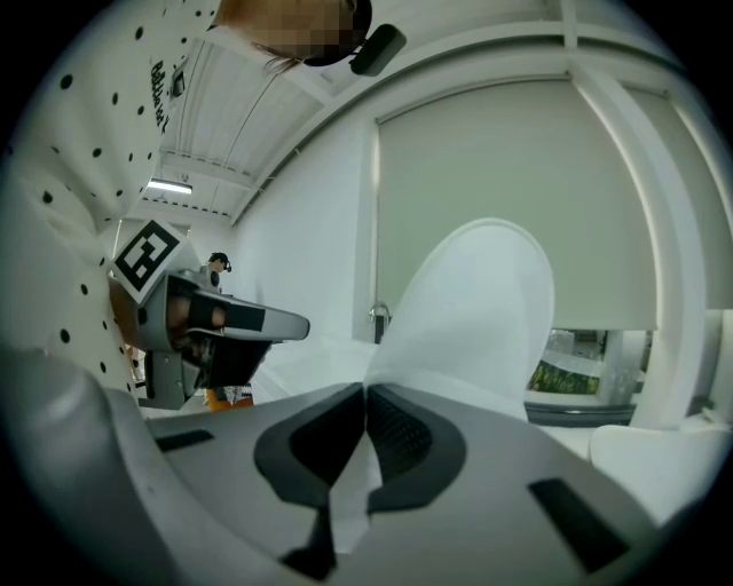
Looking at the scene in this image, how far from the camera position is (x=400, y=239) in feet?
3.050

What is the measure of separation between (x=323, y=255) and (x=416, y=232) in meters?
0.595

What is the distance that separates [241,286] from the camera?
7.737ft

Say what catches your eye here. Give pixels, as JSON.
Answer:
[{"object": "white oval lid", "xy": [474, 308]}]

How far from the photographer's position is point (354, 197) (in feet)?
3.113

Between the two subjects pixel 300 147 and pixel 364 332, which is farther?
pixel 300 147

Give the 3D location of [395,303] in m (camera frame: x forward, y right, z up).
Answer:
(0.940, 0.158, -0.040)

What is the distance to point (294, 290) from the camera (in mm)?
1297

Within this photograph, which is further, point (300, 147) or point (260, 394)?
point (300, 147)

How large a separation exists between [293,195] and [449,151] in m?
1.359

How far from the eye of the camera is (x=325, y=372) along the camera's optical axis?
2.522 ft

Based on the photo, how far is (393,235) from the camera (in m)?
0.958

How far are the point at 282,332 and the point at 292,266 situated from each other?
4.367 feet

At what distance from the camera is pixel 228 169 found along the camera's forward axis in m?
1.733

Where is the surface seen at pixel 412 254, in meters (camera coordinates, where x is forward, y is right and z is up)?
(0.884, 0.244, 0.223)

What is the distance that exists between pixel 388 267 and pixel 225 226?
4040 mm

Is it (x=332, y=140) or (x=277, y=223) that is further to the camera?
(x=277, y=223)

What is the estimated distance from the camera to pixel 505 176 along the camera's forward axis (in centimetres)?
58.3
